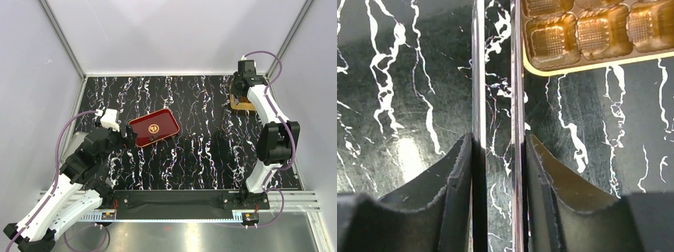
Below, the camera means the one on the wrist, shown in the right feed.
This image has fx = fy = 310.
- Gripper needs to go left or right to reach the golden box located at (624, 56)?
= right
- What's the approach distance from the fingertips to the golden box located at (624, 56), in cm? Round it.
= 11
